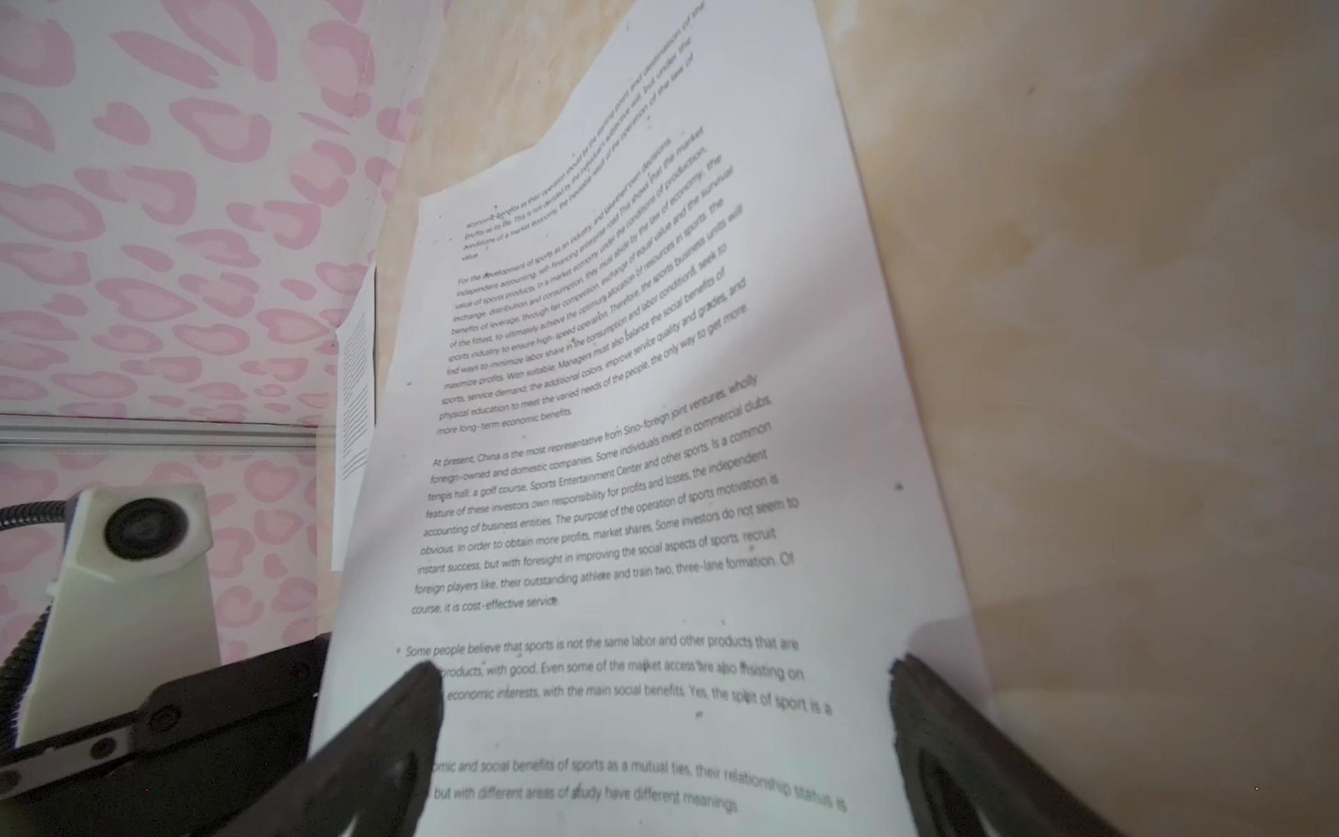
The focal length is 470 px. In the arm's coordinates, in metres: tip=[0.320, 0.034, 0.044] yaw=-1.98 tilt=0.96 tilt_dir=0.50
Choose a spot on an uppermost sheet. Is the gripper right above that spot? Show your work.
Uppermost sheet: at (653, 542)
Where the gripper would land: (761, 642)
Gap right in the image ≈ -0.038 m
Gap up in the image ≈ 0.018 m
Image right, in the arm's axes = (cos(yaw), sin(yaw)) = (cos(-1.98), sin(-1.98)) = (-0.398, -0.917)
Image up, in the arm's axes = (-sin(yaw), cos(yaw)) = (0.917, -0.398)
Move = gap right × image right + gap up × image up = -0.038 × (-0.398, -0.917) + 0.018 × (0.917, -0.398) = (0.032, 0.028) m
Goal = tip + move = (0.320, 0.034) + (0.032, 0.028) = (0.352, 0.062) m
Distance to move = √(0.032² + 0.028²) = 0.043 m
Lined up (within 0.02 m)? 0.043 ≥ 0.02, so no
